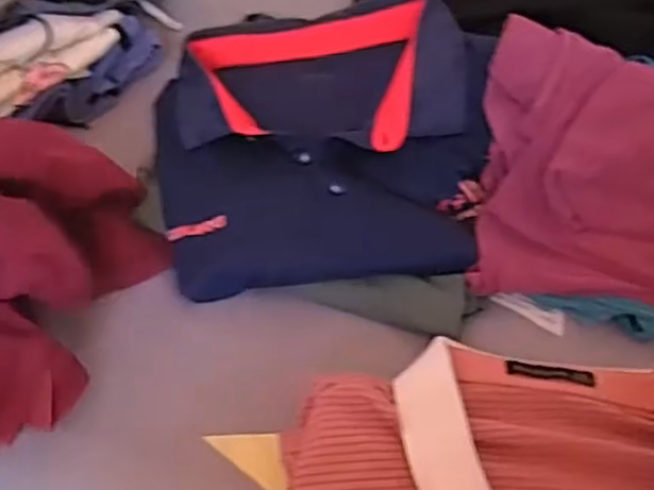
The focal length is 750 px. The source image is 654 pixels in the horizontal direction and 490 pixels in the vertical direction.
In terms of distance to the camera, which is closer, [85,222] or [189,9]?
[85,222]

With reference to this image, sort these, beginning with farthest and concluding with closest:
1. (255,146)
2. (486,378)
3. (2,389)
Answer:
(255,146)
(486,378)
(2,389)

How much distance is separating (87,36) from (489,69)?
0.33 m

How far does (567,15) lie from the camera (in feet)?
2.22

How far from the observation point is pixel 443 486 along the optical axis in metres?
0.42

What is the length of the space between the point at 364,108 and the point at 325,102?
0.104 feet

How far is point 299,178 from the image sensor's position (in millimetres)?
543

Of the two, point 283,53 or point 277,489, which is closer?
point 277,489

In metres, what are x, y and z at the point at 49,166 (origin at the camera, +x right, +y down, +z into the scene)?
(-0.167, -0.047, 0.439)

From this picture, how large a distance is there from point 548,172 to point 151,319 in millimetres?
293

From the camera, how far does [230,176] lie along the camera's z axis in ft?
1.79

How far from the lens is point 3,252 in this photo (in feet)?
1.29

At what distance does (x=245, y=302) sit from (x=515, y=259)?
197mm

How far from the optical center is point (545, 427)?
0.47 m

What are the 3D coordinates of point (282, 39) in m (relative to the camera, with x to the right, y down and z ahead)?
(-0.038, -0.170, 0.623)

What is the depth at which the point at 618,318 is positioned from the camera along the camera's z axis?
0.54m

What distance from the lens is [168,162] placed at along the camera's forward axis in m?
0.57

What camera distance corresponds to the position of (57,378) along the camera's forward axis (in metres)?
0.44

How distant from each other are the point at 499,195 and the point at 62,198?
0.30 metres

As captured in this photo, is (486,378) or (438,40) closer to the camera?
(486,378)

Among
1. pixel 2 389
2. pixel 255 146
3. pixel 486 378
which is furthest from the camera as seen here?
pixel 255 146

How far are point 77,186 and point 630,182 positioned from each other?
367 millimetres

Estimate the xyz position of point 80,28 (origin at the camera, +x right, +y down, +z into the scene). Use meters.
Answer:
(-0.205, -0.181, 0.611)
